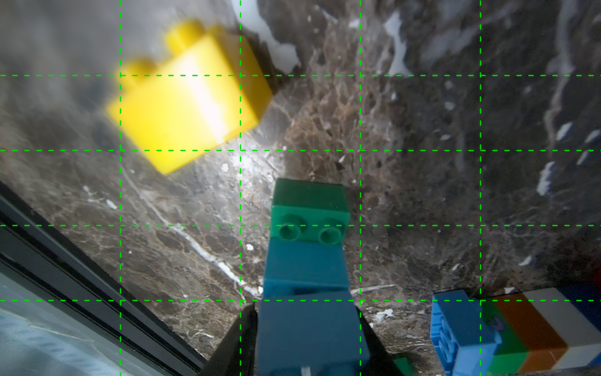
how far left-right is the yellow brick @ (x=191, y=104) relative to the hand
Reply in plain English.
Maybe 2.6 centimeters to the left.
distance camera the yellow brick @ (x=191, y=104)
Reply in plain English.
About 5.0 centimeters.
